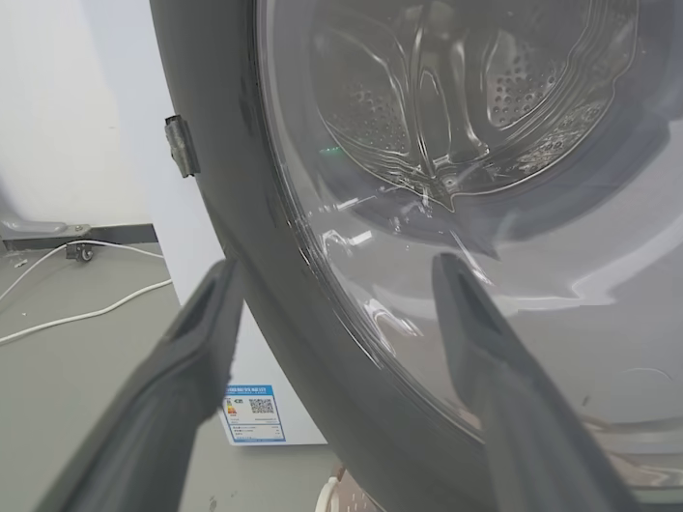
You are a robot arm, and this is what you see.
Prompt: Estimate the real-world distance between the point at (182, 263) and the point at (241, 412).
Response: around 0.226 metres

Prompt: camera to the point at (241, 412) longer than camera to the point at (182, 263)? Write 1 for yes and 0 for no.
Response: 1

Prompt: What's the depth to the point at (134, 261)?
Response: around 1.110 metres

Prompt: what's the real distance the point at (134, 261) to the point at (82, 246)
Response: around 0.141 metres

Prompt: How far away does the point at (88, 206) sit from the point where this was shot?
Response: around 1.121 metres

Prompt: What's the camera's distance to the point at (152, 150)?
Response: around 0.398 metres

